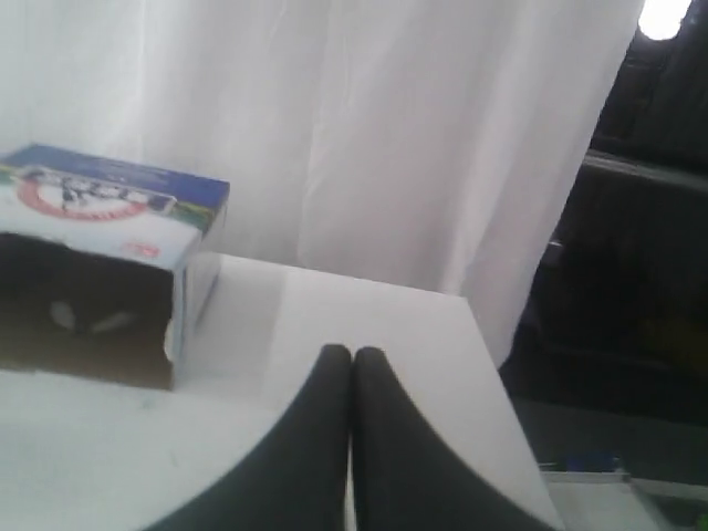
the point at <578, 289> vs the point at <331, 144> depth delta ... 133.5 centimetres.
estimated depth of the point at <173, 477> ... 44.5 centimetres.
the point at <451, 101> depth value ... 77.6 centimetres.
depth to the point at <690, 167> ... 138.2 centimetres.
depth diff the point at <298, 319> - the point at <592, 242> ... -135.2 centimetres.
